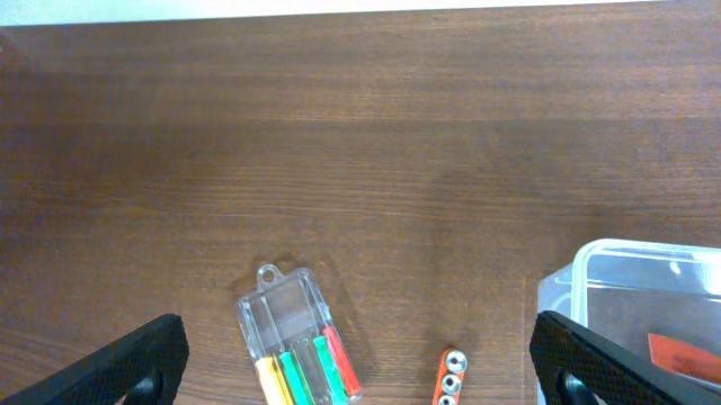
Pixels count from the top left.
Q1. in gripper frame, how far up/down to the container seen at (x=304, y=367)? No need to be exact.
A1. Down 18 cm.

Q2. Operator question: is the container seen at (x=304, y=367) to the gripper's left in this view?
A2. Yep.

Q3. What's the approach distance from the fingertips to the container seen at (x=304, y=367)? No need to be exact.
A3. About 14 cm.

